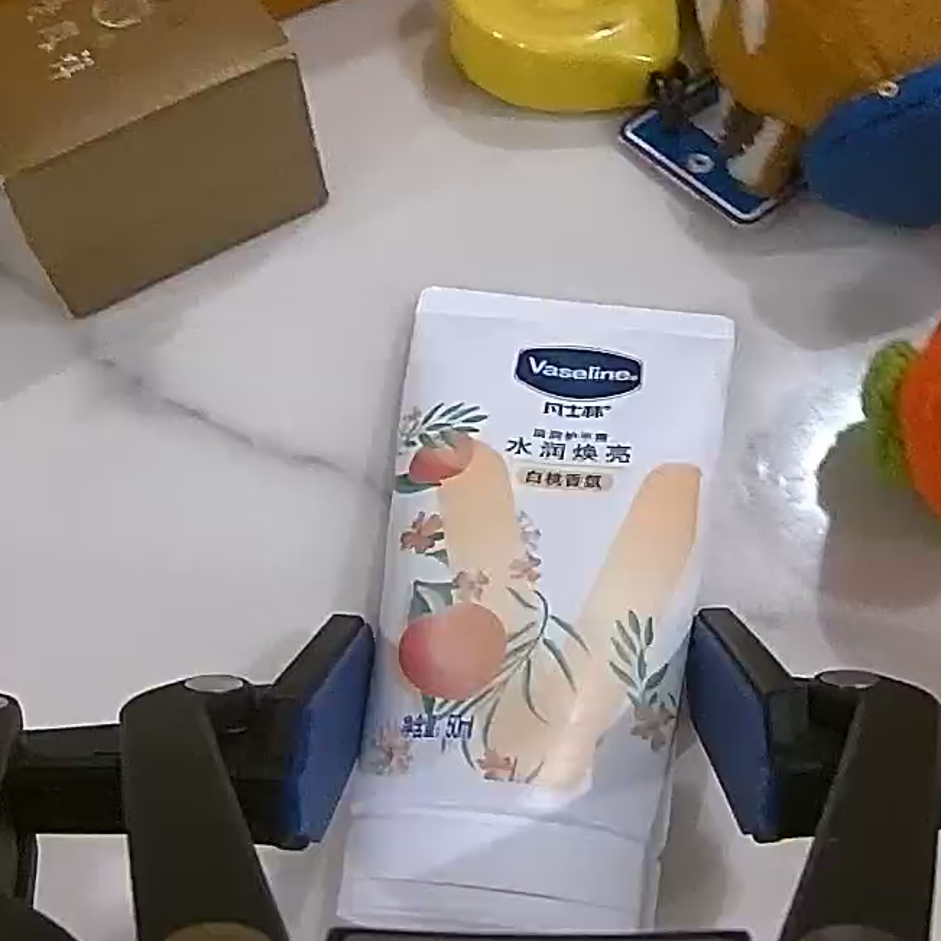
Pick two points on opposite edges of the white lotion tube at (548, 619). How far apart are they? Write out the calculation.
True size ≈ 4.3 cm
Edges: (380, 599), (688, 636)
Size in pixels = √((688 − 380)² + (636 − 599)²) = 310 px
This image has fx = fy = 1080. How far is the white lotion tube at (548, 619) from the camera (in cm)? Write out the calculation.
Distance = focal length × true size ÷ size in pixels = 1080 × 4.3 ÷ 310 = 15.0 cm
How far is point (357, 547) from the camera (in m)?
0.179
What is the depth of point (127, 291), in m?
0.203
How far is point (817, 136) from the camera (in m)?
0.188
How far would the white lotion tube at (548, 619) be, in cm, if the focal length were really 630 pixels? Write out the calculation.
Distance = focal length × true size ÷ size in pixels = 630 × 4.3 ÷ 310 = 8.7 cm
